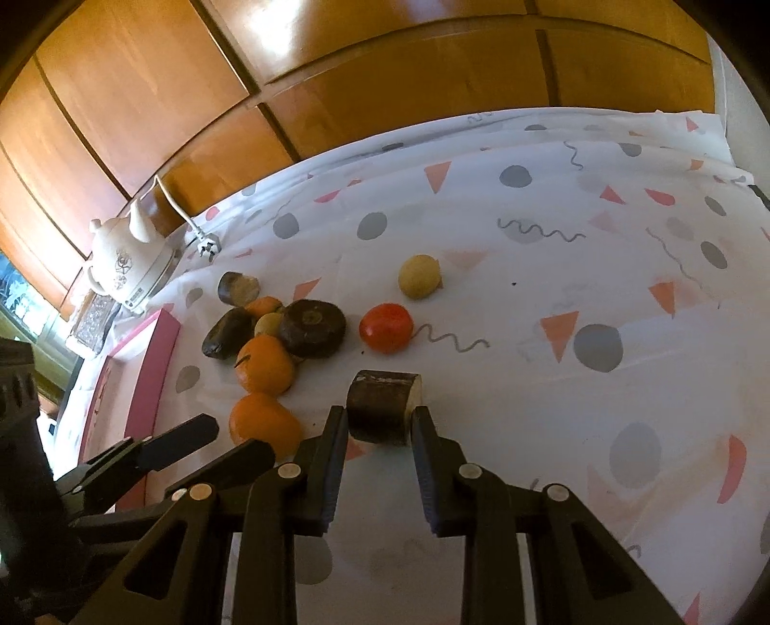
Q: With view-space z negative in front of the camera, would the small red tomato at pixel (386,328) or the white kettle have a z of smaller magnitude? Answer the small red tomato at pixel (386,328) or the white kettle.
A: the small red tomato
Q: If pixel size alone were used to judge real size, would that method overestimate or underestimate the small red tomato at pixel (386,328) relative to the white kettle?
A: overestimate
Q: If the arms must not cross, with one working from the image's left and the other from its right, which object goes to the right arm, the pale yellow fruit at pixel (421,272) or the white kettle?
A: the pale yellow fruit
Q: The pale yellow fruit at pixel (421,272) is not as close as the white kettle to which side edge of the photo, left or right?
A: left
